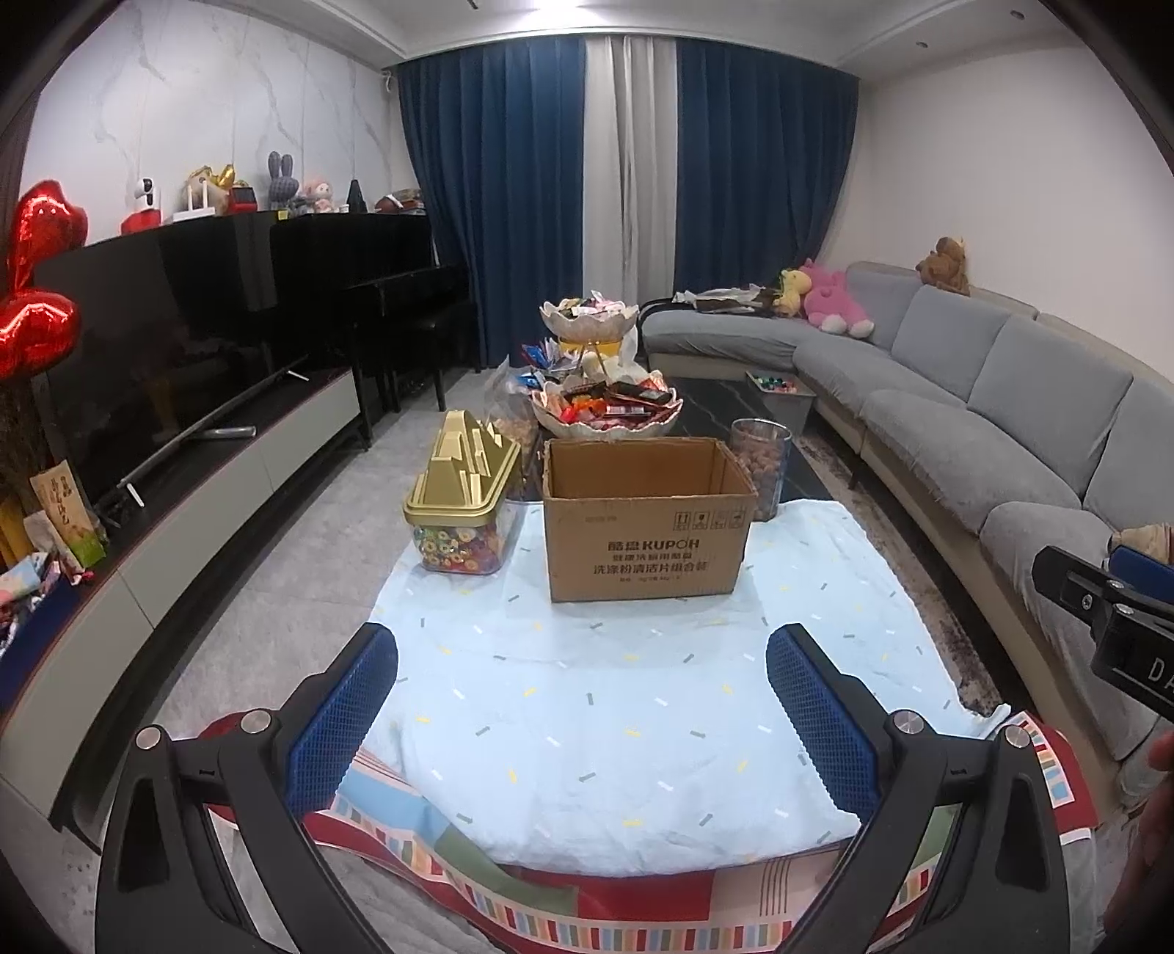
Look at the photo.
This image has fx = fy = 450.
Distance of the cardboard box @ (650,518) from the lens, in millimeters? Approximately 479 mm.
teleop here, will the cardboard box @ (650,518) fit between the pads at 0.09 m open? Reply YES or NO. NO.
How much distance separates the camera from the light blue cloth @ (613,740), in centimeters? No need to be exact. It's 39 cm away.
